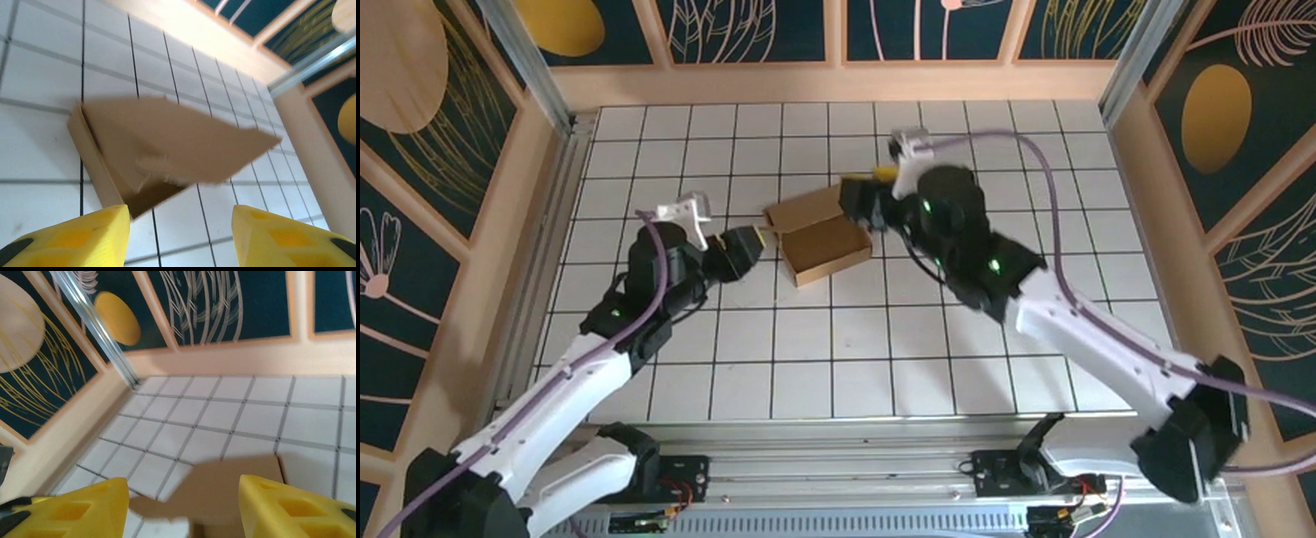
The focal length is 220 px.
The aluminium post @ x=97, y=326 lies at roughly 740 mm from the camera.
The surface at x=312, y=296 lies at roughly 409 mm from the camera.
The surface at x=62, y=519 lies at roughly 65 mm from the camera.
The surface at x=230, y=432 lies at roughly 505 mm from the camera.
